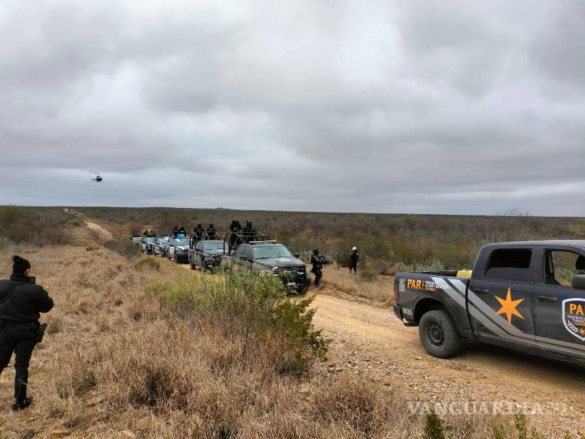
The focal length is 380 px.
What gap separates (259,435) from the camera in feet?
10.5

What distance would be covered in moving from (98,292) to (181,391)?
8.53 meters

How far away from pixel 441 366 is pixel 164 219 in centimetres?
5533

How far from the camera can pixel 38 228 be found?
3569cm

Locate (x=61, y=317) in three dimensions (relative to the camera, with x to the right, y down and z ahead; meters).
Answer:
(-4.95, 2.09, 8.15)

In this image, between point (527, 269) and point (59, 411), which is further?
point (527, 269)

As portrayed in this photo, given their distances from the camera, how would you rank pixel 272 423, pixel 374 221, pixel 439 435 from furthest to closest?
pixel 374 221
pixel 272 423
pixel 439 435

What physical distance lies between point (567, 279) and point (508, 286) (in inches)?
185

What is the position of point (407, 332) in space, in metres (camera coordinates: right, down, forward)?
(2.29, 2.23, 7.55)

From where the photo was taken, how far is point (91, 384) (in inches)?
180

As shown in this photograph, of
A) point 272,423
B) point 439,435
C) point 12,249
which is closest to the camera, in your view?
point 439,435

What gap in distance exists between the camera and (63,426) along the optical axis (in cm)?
383

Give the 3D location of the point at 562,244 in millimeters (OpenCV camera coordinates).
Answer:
(3530, 323, 4984)

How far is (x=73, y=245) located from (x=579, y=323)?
37.7 metres

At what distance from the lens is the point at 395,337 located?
23.4 feet

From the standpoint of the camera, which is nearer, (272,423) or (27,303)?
(272,423)

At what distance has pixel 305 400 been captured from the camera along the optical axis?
13.5ft

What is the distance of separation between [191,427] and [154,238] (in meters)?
29.1

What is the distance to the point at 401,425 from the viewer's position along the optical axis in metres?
3.30

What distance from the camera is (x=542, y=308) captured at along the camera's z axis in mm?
4766

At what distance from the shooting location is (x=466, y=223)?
48844 millimetres

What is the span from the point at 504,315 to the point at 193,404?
4137 millimetres

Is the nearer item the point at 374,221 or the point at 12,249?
the point at 12,249
